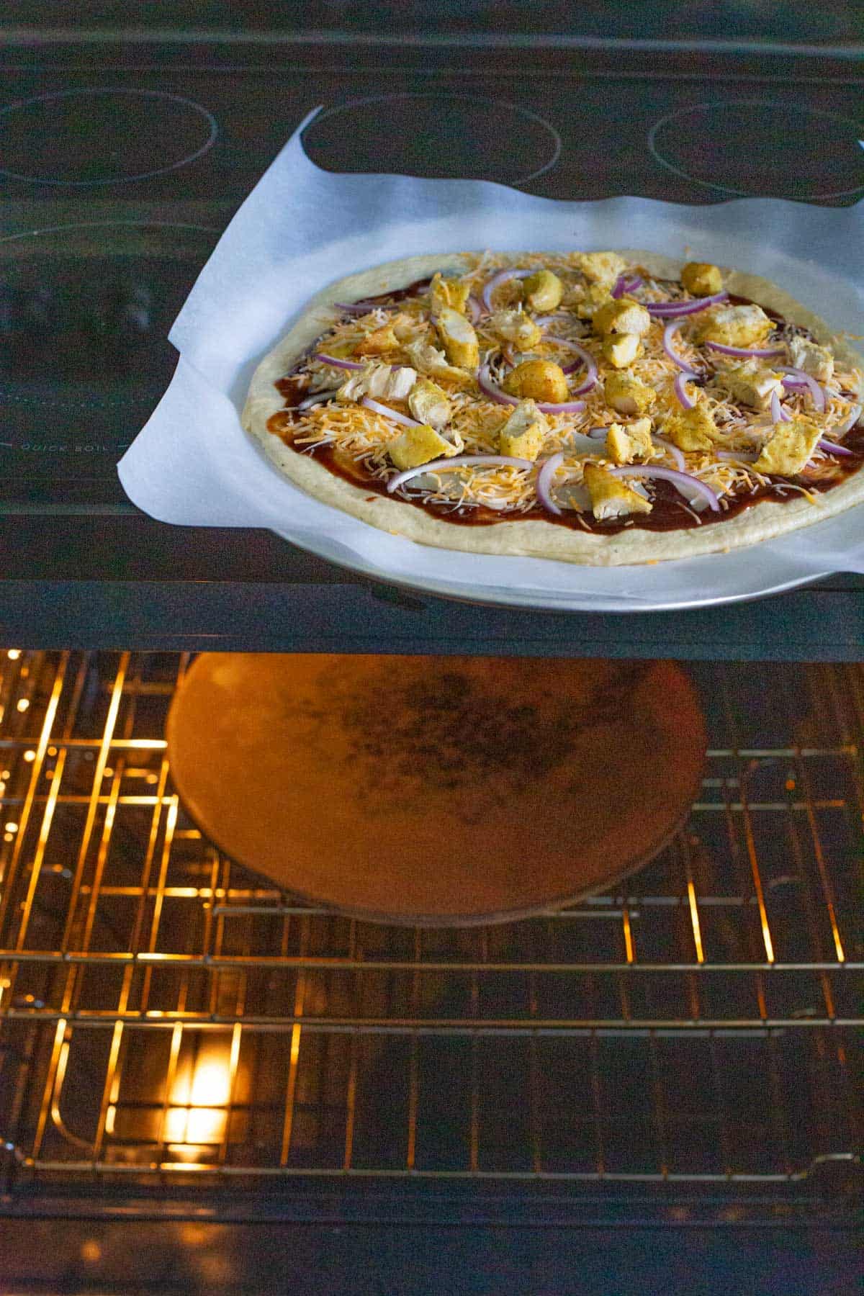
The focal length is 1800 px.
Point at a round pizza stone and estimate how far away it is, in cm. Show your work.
Location: (435, 777)
Edges: (171, 770), (700, 782)
Size in the image = sqrt((700 - 171)^2 + (782 - 770)^2) = 529 px
Physical size: about 31.1 cm
Depth = focal length * physical size / size in the image = 1800 * 31.1 / 529 = 105.8 cm
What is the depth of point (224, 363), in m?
1.017
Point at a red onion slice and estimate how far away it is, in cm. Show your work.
Location: (456, 464)
Edges: (390, 479), (528, 459)
Size in the image = sqrt((528 - 390)^2 + (479 - 459)^2) = 139 px
Physical size: about 7.4 cm
Depth = focal length * physical size / size in the image = 1800 * 7.4 / 139 = 95.8 cm
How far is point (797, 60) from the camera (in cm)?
122.2
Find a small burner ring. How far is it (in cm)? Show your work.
Location: (435, 137)
Edges: (303, 132), (560, 142)
Size in the image = sqrt((560 - 303)^2 + (142 - 132)^2) = 257 px
Physical size: about 17.3 cm
Depth = focal length * physical size / size in the image = 1800 * 17.3 / 257 = 121.2 cm
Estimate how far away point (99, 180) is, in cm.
116.0
